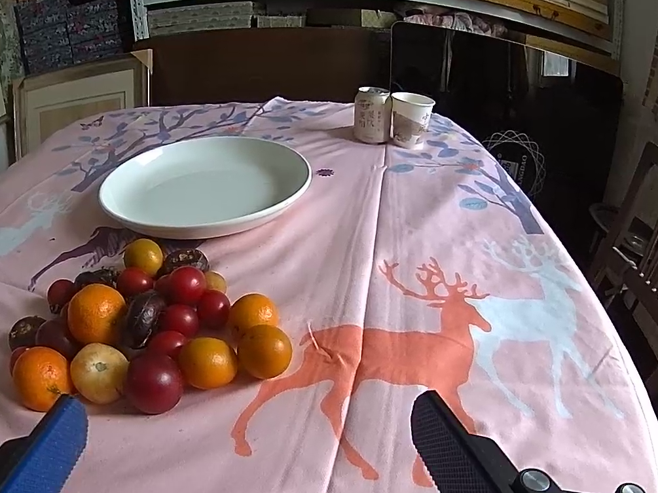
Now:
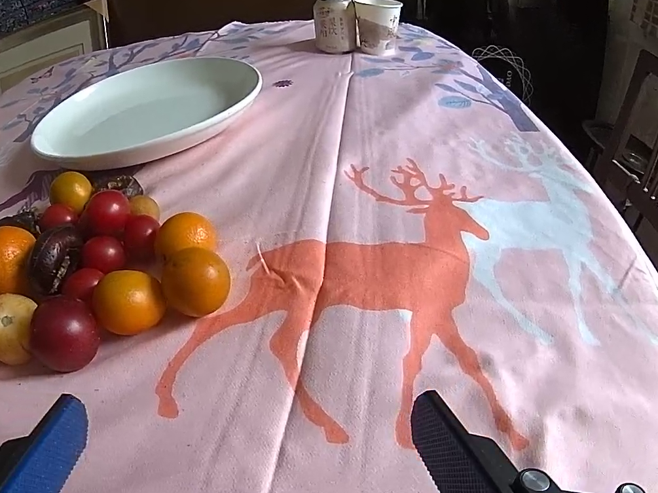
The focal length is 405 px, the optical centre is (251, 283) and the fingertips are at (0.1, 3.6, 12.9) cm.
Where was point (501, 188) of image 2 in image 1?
[505, 287]
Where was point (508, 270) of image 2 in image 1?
[504, 358]
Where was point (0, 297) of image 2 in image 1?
[92, 346]
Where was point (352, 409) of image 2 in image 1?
[381, 456]
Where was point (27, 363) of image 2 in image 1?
[113, 403]
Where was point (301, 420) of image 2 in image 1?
[344, 462]
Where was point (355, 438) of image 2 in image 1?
[383, 477]
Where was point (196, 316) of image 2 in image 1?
[261, 378]
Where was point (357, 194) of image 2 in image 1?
[388, 287]
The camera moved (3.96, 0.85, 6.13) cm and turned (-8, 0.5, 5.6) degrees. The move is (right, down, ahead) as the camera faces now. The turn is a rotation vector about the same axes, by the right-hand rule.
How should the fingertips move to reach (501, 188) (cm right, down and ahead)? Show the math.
Match in image 1: (505, 287)
Lens distortion: too large to triangulate
Depth by eye ≈ 26.8 cm
Right of the camera ≈ 19.6 cm
Down from the camera ≈ -7.4 cm
Offset = (right, down, depth) − fingertips = (19.6, -7.4, 26.8) − (0.1, 3.6, 12.9) = (19.5, -11.0, 13.9) cm
Between the fingers? no
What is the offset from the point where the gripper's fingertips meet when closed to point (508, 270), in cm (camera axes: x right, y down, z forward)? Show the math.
Match in image 1: (504, 358)
Lens distortion: too large to triangulate
Depth by eye ≈ 21.4 cm
Right of the camera ≈ 15.9 cm
Down from the camera ≈ -0.8 cm
Offset = (right, down, depth) − fingertips = (15.9, -0.8, 21.4) − (0.1, 3.6, 12.9) = (15.8, -4.4, 8.5) cm
Between the fingers? no
